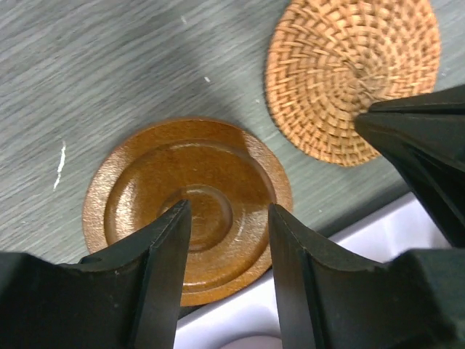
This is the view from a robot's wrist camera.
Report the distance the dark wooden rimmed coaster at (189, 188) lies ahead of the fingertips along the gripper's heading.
0.007 m
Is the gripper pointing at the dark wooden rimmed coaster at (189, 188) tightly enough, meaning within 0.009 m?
No
